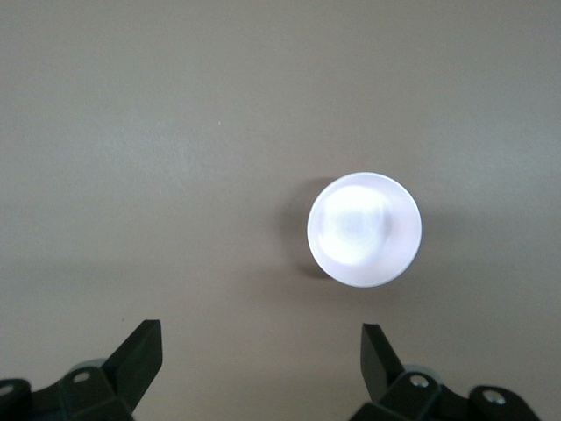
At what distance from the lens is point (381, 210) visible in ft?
1.287

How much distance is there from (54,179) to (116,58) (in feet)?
0.503

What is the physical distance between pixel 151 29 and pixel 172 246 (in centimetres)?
24.4

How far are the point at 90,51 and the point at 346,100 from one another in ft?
0.955

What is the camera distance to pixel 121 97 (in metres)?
0.379

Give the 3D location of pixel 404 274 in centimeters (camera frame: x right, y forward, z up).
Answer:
(14.4, 40.4, -7.1)

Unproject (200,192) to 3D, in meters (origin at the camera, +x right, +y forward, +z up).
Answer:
(-0.095, 0.389, 0.025)

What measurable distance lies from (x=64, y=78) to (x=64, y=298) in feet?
0.825

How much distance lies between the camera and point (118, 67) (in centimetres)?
37.7

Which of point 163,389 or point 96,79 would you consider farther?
point 163,389

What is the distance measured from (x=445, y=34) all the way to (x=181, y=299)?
1.411ft

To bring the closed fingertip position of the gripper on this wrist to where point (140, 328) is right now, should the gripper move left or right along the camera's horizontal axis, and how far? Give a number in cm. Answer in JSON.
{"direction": "left", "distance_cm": 4.9}

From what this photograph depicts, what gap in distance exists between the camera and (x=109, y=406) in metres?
0.088

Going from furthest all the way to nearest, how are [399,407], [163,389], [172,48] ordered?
[163,389]
[172,48]
[399,407]

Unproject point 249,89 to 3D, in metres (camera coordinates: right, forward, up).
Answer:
(-0.038, 0.382, 0.141)

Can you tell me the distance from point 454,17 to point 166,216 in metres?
0.398

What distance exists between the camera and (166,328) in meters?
0.400

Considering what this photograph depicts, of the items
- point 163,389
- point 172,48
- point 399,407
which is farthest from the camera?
point 163,389

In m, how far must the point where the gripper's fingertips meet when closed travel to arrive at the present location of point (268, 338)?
0.255

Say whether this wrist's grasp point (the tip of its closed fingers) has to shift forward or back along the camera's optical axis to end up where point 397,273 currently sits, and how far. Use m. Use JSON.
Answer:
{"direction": "forward", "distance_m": 0.201}

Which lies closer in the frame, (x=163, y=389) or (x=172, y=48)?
(x=172, y=48)

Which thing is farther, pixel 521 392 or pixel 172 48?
pixel 521 392

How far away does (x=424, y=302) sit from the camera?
406mm

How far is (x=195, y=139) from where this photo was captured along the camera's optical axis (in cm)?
38.5

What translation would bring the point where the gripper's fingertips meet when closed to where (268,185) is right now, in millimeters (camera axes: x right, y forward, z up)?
(-6, 227, 95)

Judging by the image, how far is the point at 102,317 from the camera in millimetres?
397

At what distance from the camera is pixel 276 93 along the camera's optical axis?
15.09 inches
